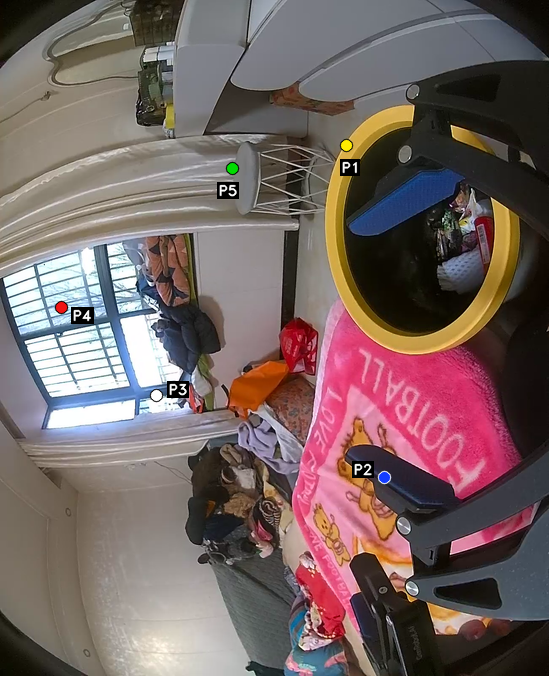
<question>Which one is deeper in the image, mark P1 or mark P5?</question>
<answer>Mark P5</answer>
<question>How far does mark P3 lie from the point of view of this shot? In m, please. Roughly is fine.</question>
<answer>2.55 metres</answer>
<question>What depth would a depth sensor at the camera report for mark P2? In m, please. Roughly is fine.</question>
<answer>0.08 metres</answer>
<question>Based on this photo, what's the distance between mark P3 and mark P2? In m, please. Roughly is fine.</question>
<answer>2.87 metres</answer>
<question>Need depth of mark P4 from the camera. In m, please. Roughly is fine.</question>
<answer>1.77 metres</answer>
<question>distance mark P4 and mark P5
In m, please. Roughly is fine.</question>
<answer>1.99 metres</answer>
